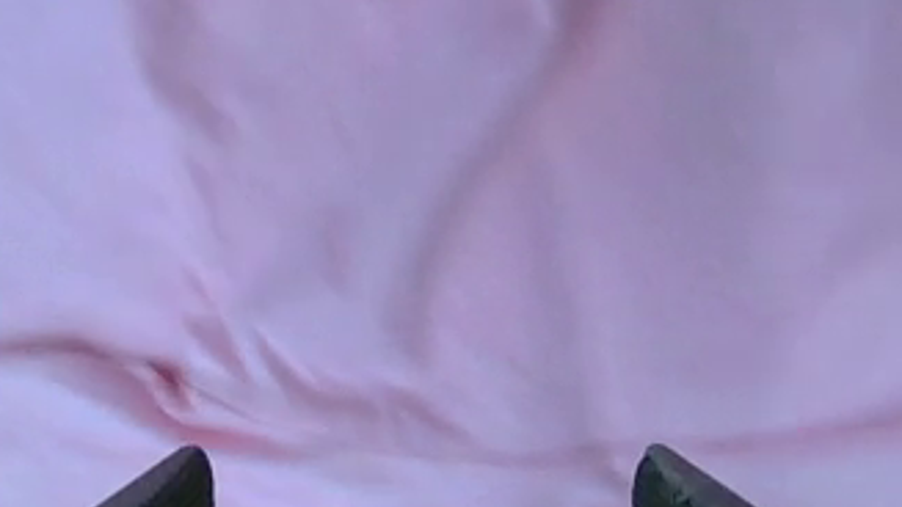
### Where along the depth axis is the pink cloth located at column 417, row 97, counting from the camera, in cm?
23.7 centimeters.

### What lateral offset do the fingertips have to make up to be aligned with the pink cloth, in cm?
0.2 centimeters to the left.

